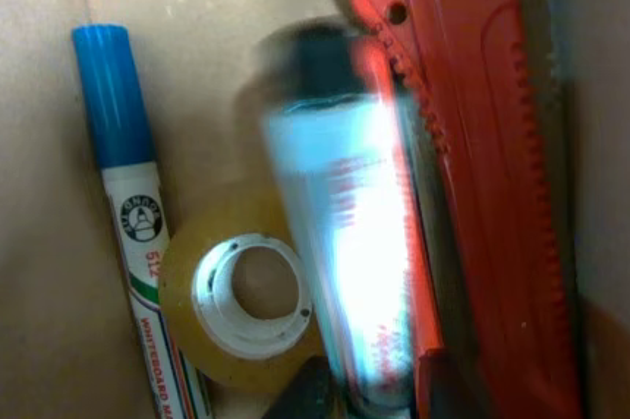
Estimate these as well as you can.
how far in front of the tool tip is the blue cap seen at (120, 132), along the approach
a) 0.027 m
b) 0.058 m
c) 0.128 m
b) 0.058 m
Compute the x-y correction (gripper frame, no approach) needed to point the gripper at the blue cap seen at (120, 132).
a) right: 0.068 m / up: 0.034 m
b) right: 0.068 m / down: 0.034 m
c) left: 0.068 m / up: 0.034 m
d) left: 0.068 m / down: 0.034 m
c) left: 0.068 m / up: 0.034 m
